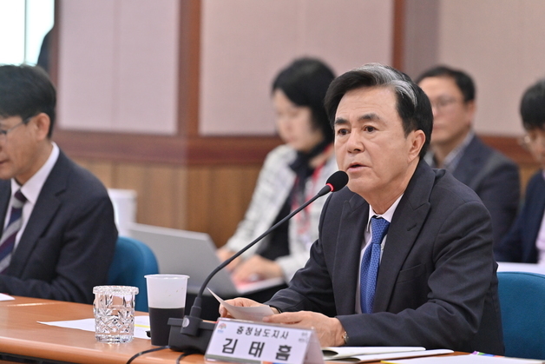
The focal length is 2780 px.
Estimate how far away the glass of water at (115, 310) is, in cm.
534.7
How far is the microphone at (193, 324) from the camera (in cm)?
533.4
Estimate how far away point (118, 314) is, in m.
5.304
